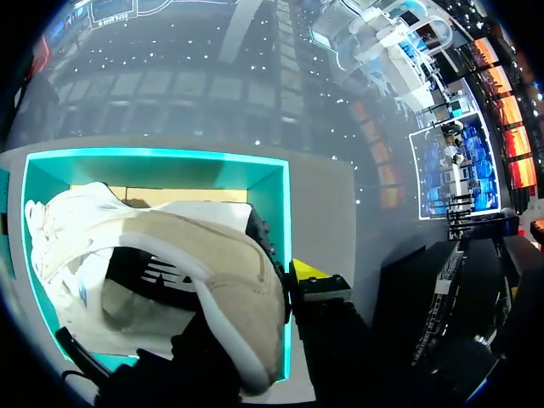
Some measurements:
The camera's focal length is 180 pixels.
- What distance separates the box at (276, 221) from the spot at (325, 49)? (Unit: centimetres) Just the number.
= 71
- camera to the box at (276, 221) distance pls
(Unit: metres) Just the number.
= 0.20
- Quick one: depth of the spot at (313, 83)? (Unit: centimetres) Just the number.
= 43
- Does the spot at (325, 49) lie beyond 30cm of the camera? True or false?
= true
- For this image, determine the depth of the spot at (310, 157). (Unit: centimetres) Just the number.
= 39
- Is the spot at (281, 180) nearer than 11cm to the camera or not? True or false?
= false
